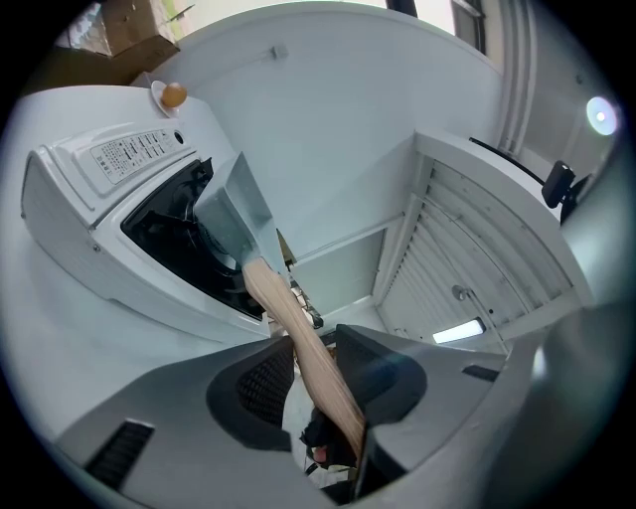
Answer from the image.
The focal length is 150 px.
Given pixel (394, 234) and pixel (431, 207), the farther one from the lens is pixel (394, 234).
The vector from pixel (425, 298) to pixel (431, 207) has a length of 6 ft.
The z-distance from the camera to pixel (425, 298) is 8 ft.
